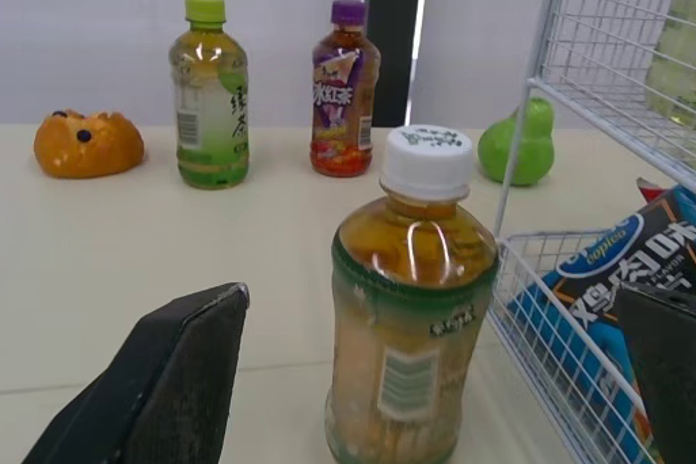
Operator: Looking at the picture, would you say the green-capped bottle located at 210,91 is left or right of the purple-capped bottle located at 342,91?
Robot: left
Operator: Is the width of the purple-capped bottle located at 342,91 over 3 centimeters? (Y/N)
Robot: Y
